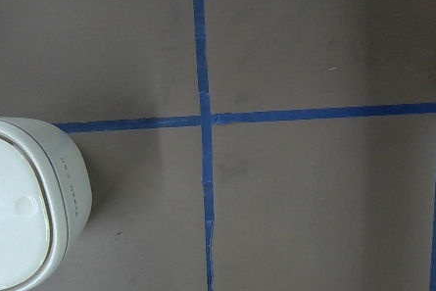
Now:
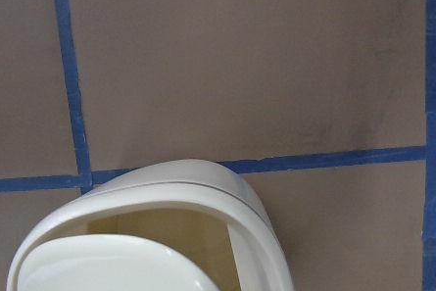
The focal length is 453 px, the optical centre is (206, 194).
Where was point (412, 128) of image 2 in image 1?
[190, 103]
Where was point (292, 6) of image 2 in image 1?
[102, 14]
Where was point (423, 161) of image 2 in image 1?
[199, 126]
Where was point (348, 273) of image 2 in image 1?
[152, 208]
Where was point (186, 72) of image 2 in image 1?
[28, 57]
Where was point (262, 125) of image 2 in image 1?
[84, 98]
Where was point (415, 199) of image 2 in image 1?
[195, 154]
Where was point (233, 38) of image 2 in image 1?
[61, 34]
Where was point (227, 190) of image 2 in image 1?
[22, 127]
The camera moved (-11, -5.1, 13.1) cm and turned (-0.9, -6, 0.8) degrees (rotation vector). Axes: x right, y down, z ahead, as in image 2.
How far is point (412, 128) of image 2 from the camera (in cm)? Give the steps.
Match in image 1: (190, 103)
Lens distortion: small
Without the rotation = (190, 103) rotated by (0.9, 6, -0.8) degrees = (236, 95)
Disparity in x = 236 − 412 = -176 px
Pixels from centre = 236 − 206 = 30 px
Depth = (focal length × move right − pixels from centre × move ahead) ÷ disparity = (453 × (-11) − 30 × 13.1) ÷ (-176) = (-4983 − 393) ÷ (-176) = -5376 ÷ (-176) = 30.5 cm
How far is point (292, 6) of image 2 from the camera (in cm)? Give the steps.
Match in image 1: (102, 14)
Lens distortion: small
Without the rotation = (102, 14) rotated by (0.9, 6, -0.8) degrees = (148, 10)
Disparity in x = 148 − 292 = -144 px
Pixels from centre = 148 − 206 = -58 px
Depth = (focal length × move right − pixels from centre × move ahead) ÷ disparity = (453 × (-11) − (-58) × 13.1) ÷ (-144) = (-4983 − (-759.8)) ÷ (-144) = -4223.2 ÷ (-144) = 29.3 cm
